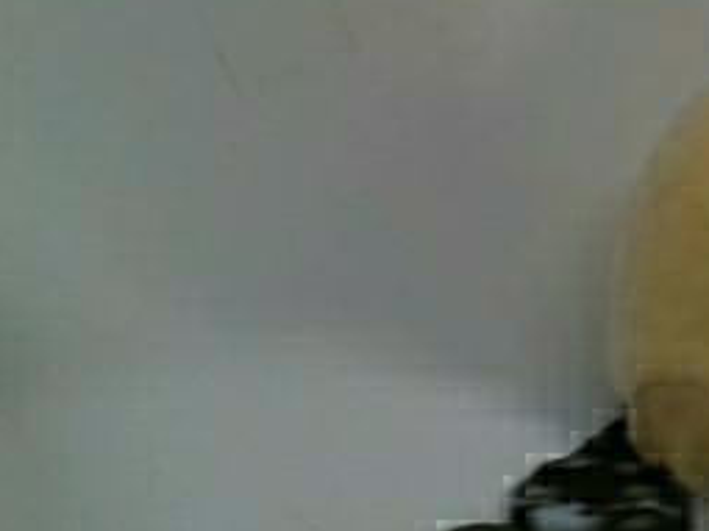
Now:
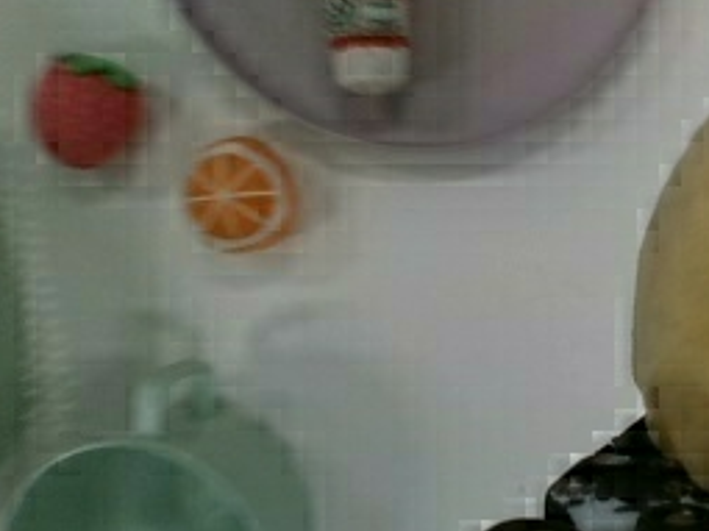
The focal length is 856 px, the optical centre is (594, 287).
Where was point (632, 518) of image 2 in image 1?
on the gripper
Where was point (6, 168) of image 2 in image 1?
out of view
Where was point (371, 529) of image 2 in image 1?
out of view
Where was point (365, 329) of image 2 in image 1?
out of view
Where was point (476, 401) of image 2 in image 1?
out of view
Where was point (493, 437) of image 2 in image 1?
out of view
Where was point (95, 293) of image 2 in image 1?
out of view
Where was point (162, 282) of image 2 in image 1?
out of view
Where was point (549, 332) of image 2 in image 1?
out of view
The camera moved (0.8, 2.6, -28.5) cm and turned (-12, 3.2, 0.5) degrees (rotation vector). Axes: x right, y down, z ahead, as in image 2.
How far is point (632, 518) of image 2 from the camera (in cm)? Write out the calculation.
Match in image 1: it moves with the camera, so can't triangulate
Depth by eye ~ 11.7 cm
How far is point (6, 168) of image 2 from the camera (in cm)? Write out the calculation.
Match in image 1: out of view, so can't triangulate
Depth by eye ~ 44.6 cm
